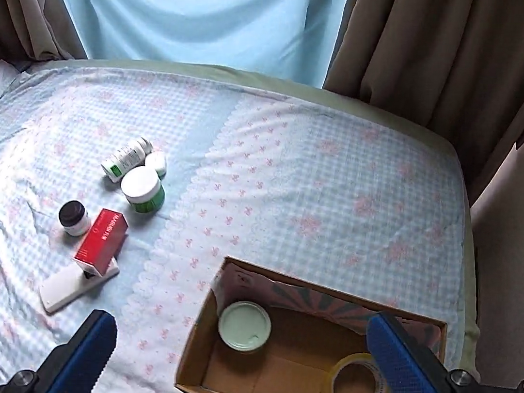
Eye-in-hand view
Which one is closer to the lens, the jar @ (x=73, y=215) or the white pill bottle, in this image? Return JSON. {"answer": "jar"}
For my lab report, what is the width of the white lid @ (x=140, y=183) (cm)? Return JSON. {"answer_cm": 6.7}
